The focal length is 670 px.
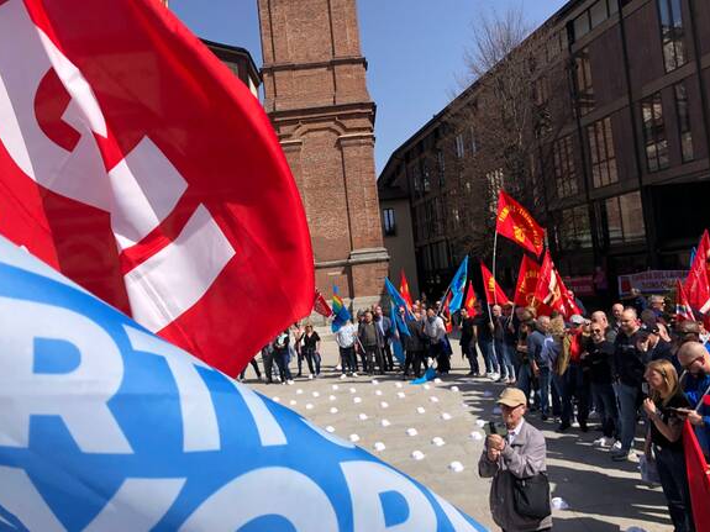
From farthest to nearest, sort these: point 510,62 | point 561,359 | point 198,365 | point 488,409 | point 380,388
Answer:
1. point 510,62
2. point 380,388
3. point 488,409
4. point 561,359
5. point 198,365

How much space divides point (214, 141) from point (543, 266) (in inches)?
339

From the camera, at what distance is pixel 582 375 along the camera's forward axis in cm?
860

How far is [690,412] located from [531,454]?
4.44ft

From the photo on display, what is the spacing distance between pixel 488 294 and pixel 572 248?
69.4 feet

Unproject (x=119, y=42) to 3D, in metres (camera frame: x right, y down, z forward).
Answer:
(-0.98, -0.93, 2.77)

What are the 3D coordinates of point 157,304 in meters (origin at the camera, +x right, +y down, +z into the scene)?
(-0.88, 0.17, 2.96)

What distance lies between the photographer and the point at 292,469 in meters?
1.71

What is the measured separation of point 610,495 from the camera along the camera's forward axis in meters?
6.42

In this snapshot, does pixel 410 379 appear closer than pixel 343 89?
Yes

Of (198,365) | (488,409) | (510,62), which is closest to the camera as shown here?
(198,365)

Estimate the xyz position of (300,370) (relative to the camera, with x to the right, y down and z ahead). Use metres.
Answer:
(-1.39, 2.68, 17.03)

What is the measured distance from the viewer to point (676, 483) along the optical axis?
499cm

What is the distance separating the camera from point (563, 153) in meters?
32.8

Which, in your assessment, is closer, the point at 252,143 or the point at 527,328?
the point at 252,143

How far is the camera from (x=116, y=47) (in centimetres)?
277

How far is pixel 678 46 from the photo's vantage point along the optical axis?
82.4 ft

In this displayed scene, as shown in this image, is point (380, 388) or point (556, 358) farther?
point (380, 388)

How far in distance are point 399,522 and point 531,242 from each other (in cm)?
1073

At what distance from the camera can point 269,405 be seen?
1.81 m

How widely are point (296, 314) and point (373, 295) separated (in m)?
26.5

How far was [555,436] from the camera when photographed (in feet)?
28.7

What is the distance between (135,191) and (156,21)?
0.71 meters
